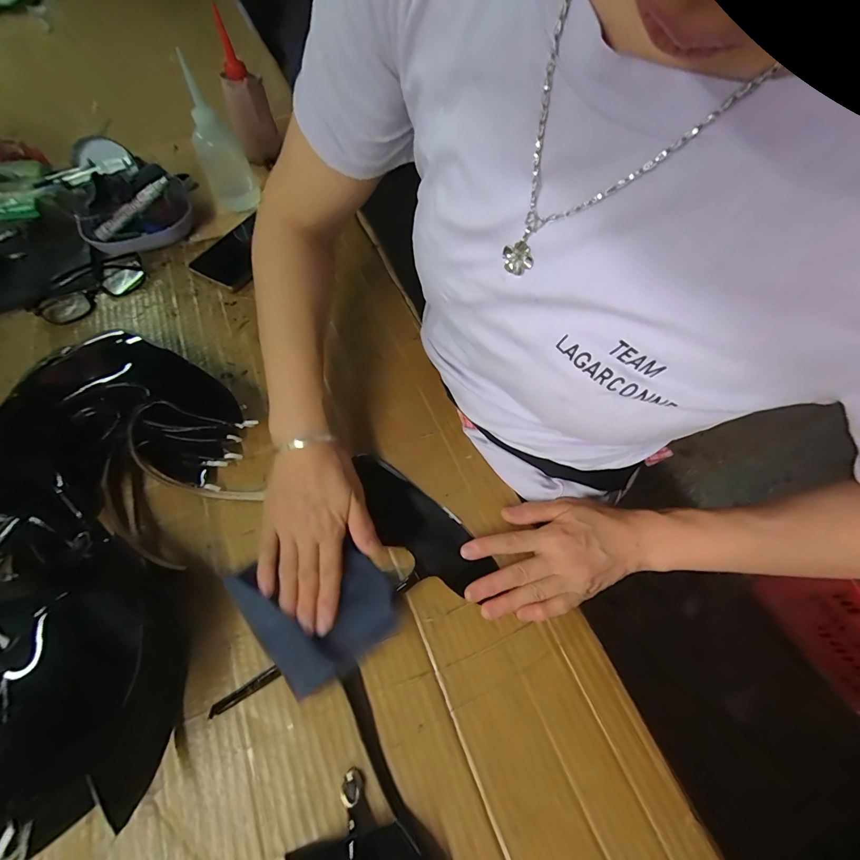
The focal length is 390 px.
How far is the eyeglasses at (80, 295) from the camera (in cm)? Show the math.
Edges: (35, 315), (140, 258)
Real size ≈ 14.5 cm
Size in the image = √((140 − 35)² + (315 − 258)²) = 119 px
Distance = focal length × real size ÷ size in the image = 390 × 14.5 ÷ 119 = 47.5 cm
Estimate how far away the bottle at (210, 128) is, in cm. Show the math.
Edges: (176, 48), (256, 209)
Real size ≈ 24.3 cm
Size in the image = √((256 − 176)² + (209 − 48)²) = 180 px
Distance = focal length × real size ÷ size in the image = 390 × 24.3 ÷ 180 = 52.6 cm
